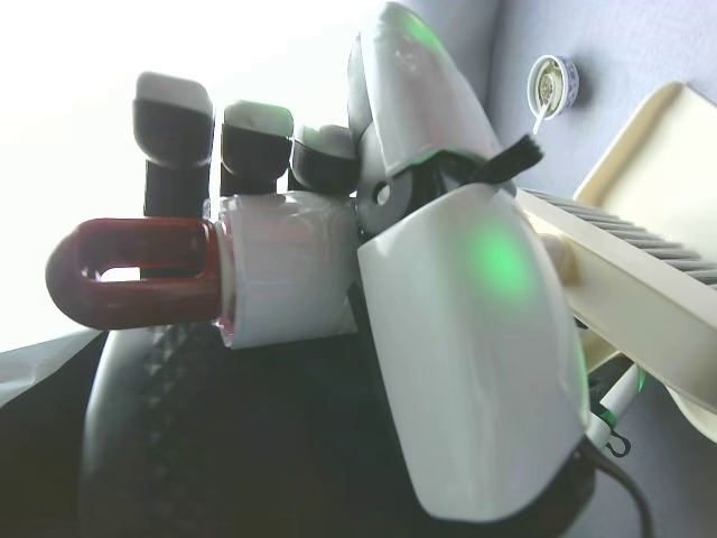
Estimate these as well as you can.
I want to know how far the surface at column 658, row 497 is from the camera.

236mm

